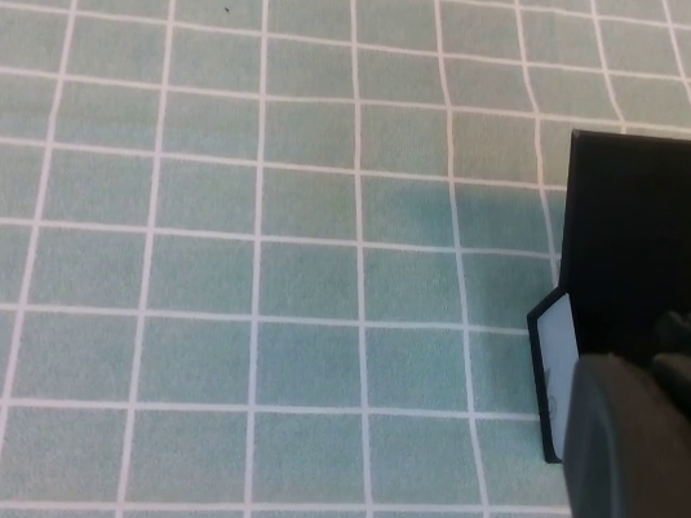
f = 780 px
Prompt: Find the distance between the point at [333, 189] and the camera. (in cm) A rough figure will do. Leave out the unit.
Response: 39

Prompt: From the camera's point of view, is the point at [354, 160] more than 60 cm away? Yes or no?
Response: No

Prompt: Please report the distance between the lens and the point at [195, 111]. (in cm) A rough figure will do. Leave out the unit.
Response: 40

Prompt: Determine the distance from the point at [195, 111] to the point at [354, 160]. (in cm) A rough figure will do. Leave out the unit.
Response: 8

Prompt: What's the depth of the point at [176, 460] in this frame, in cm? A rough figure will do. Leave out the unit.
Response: 32

